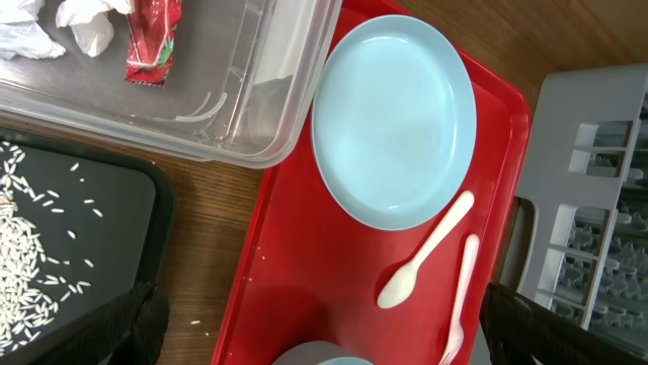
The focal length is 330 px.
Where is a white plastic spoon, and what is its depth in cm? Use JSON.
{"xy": [399, 288], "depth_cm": 32.3}
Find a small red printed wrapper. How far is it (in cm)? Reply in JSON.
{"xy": [154, 19], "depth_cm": 19.4}
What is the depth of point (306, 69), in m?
0.156
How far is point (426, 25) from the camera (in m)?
0.295
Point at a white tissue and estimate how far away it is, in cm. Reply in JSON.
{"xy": [73, 16], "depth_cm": 17.3}
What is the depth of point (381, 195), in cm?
30.7
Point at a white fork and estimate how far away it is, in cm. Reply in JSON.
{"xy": [456, 335], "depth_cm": 37.0}
